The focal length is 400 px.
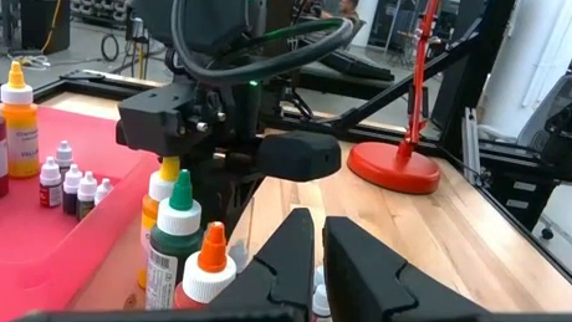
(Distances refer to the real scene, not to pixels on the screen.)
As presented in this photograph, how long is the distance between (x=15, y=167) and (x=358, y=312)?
18.08 inches

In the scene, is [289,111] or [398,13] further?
[398,13]

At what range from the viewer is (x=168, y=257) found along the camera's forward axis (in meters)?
0.268

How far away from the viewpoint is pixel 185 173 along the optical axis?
0.832 feet

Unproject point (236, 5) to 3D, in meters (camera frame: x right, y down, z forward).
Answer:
(-0.027, -0.084, 0.217)

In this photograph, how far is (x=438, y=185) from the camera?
24.73 inches

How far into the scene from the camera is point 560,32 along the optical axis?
322.4cm

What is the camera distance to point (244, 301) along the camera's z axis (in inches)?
2.39

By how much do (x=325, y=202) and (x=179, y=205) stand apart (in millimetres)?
290

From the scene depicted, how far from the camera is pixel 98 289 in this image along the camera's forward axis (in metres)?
0.318

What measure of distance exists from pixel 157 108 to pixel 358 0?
13.325 ft

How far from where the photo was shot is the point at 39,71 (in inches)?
121.44

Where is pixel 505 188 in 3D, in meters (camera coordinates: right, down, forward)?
(0.441, 0.055, 0.805)

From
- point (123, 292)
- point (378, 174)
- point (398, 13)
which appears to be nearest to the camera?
point (123, 292)

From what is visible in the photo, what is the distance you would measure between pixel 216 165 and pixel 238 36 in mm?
89

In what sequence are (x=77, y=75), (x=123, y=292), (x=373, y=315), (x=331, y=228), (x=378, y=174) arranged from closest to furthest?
(x=373, y=315) < (x=331, y=228) < (x=123, y=292) < (x=378, y=174) < (x=77, y=75)

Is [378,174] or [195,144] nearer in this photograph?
[195,144]

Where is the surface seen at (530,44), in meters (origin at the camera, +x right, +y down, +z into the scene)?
(2.062, -0.987, 3.362)

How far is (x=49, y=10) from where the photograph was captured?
11.374 feet

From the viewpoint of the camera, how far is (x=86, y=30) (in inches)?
168.78

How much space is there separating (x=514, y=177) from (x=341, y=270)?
820mm

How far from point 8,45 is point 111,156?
3851 mm

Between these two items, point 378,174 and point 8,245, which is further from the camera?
point 378,174
